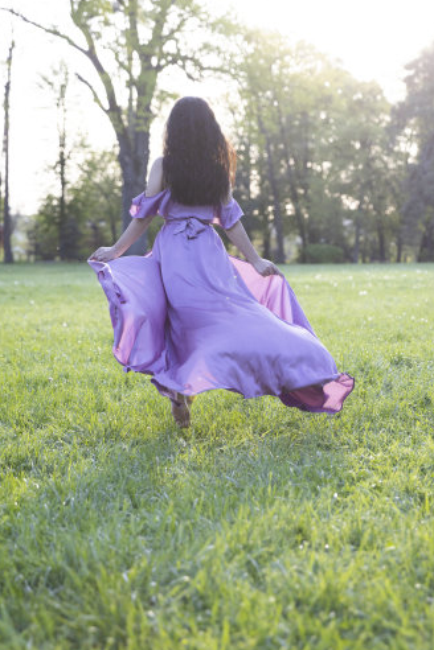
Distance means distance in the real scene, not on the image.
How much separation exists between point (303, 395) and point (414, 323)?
4.91 m

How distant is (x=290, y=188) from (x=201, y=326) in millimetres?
44657

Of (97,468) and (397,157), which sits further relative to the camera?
(397,157)

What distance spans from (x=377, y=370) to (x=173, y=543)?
141 inches

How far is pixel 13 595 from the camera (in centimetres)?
224

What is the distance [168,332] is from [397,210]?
48.1 metres

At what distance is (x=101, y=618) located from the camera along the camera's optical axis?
2.06 metres

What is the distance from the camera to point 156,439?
4.04 metres

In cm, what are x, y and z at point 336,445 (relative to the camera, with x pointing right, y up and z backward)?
(76, -77, -384)

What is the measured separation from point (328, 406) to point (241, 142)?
4345 cm

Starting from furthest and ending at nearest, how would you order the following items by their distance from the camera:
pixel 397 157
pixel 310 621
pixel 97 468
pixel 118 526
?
pixel 397 157 > pixel 97 468 > pixel 118 526 > pixel 310 621

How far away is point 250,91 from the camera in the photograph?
2306cm

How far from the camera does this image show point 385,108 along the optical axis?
45.0 m

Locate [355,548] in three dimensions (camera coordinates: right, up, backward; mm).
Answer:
(587, -951, -2545)

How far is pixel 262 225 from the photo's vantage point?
1867 inches

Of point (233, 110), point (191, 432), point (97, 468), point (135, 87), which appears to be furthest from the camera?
point (233, 110)

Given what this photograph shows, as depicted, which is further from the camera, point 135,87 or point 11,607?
point 135,87

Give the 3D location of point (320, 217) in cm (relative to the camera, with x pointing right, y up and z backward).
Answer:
(782, 810, -4585)

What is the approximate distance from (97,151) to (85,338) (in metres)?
42.3

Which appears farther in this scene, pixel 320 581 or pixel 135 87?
pixel 135 87

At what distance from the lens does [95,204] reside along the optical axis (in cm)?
4986

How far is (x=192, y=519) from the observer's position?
9.11ft

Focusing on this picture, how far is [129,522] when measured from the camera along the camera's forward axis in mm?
2812
